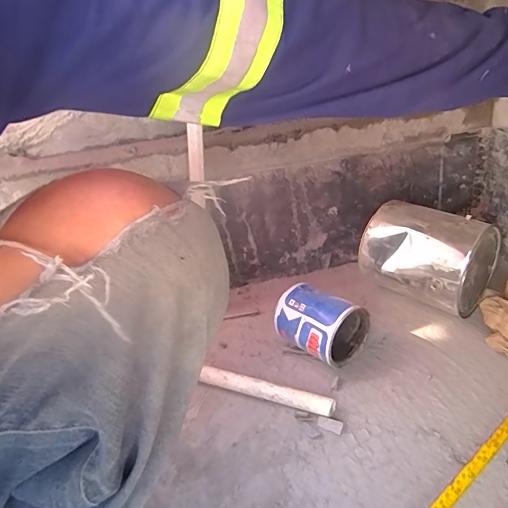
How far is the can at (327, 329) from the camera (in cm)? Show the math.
Endpoints: (275, 304), (362, 344)
True size ≈ 15.7 cm
Size in the image = sqrt((362 - 275)^2 + (344 - 304)^2) = 96 px
Focal length ≈ 410 px
Depth = focal length * true size / size in the image = 410 * 15.7 / 96 = 67.1 cm
